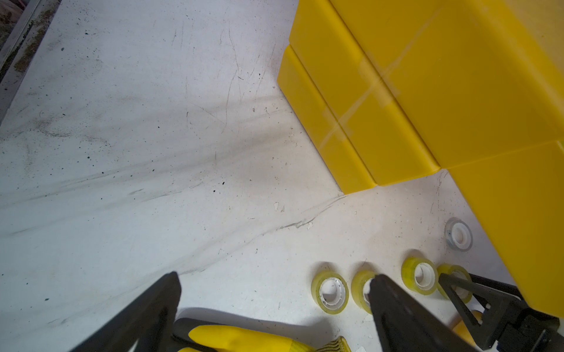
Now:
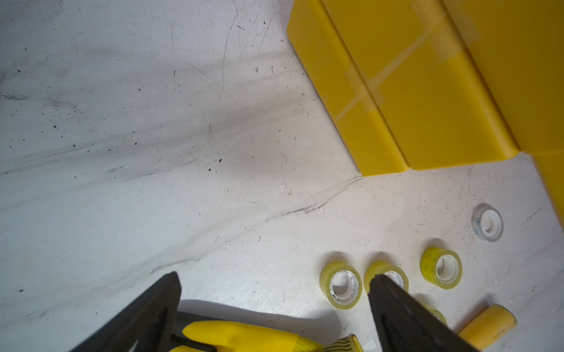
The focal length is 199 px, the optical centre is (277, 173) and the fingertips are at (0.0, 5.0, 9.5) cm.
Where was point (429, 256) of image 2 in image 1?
[408, 265]
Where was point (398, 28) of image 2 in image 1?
[353, 84]
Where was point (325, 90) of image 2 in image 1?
[309, 125]
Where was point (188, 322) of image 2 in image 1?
[193, 326]
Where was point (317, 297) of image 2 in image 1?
[309, 304]
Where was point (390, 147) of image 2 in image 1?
[361, 168]
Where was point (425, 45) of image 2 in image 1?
[371, 96]
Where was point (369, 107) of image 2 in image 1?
[342, 138]
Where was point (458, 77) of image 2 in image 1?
[394, 117]
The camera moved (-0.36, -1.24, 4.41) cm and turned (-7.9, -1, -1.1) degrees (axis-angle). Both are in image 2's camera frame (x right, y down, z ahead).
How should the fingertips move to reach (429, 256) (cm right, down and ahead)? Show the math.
In image 1: (408, 265)
Lens distortion: small
Corrected for the turn = (408, 265) rotated by (7.9, 1, 1.1) degrees = (404, 237)
Shift in x = 404 - 429 = -25 px
Pixels from centre = 404 - 277 = 127 px
Depth = (focal length × move right - pixels from centre × move ahead) / shift = (199 × (-0.36) - 127 × 4.41) / (-25) = (-71.64 - 560.07) / (-25) = -631.71 / (-25) = 25.3 cm
Right of the camera ≈ 19.4 cm
Down from the camera ≈ 9.9 cm
From the fingertips = (right, down, depth) - fingertips = (19.4, 9.9, 25.3) - (0.0, 5.0, 9.5) = (19.4, 4.9, 15.8) cm
Between the fingers? no
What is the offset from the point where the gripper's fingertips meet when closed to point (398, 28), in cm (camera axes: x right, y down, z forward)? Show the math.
In image 1: (353, 84)
Lens distortion: small
Corrected for the turn = (353, 84) rotated by (7.9, 1, 1.1) degrees = (365, 50)
Shift in x = 365 - 398 = -33 px
Pixels from centre = 365 - 277 = 88 px
Depth = (focal length × move right - pixels from centre × move ahead) / shift = (199 × (-0.36) - 88 × 4.41) / (-33) = (-71.64 - 388.08) / (-33) = -459.72 / (-33) = 13.9 cm
Right of the camera ≈ 8.5 cm
Down from the camera ≈ -9.5 cm
From the fingertips = (right, down, depth) - fingertips = (8.5, -9.5, 13.9) - (0.0, 5.0, 9.5) = (8.5, -14.5, 4.4) cm
Between the fingers? no
